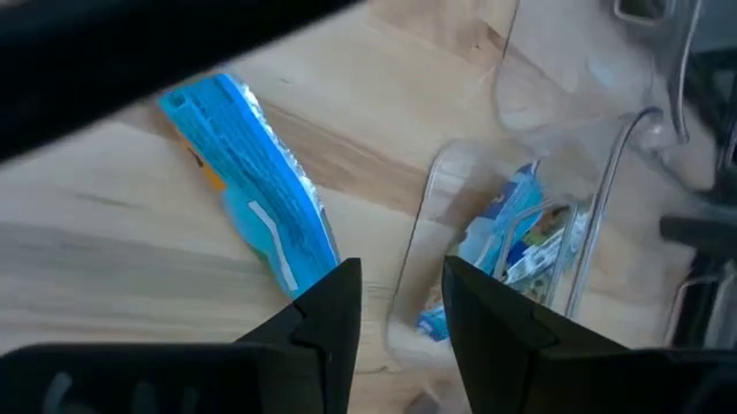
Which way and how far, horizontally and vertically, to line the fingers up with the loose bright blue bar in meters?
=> left by 0.06, then up by 0.02
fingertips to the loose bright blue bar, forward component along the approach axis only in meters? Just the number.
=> 0.04
